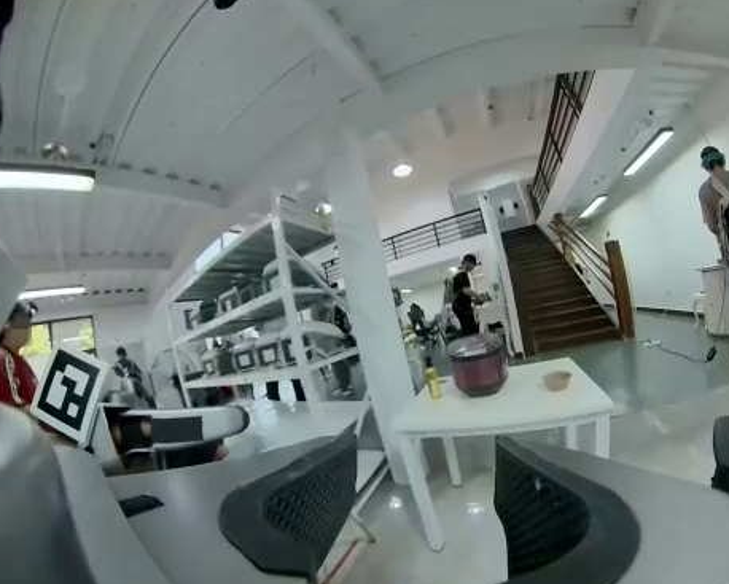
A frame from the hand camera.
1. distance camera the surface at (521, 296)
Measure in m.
roughly 2.648 metres
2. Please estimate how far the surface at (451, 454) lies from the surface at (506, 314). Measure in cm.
roughly 233.9 centimetres
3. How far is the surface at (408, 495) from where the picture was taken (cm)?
roughly 121.6 centimetres
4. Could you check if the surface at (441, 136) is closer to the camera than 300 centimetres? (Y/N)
N
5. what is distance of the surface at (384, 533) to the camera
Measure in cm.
roughly 94.4 centimetres
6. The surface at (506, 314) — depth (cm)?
roughly 291.5 centimetres
